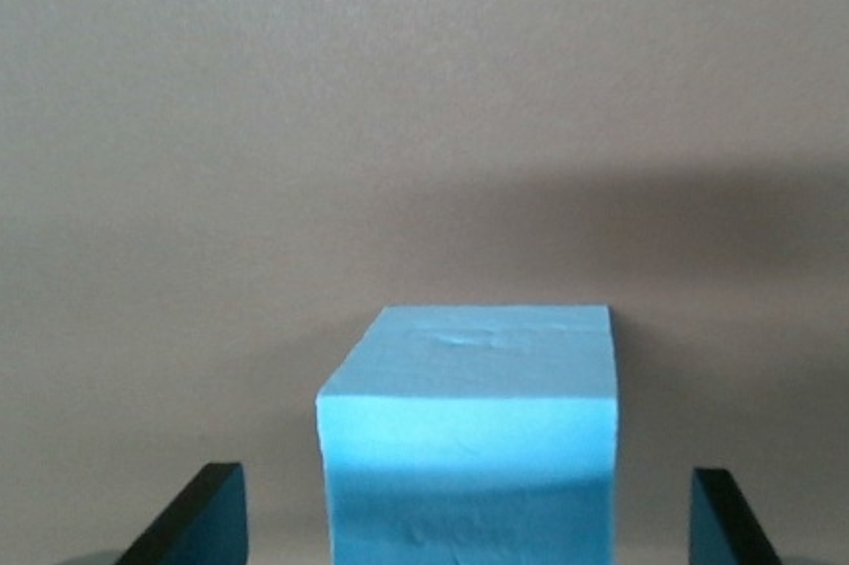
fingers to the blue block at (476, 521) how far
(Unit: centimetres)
I'd put it at 1.2 centimetres.
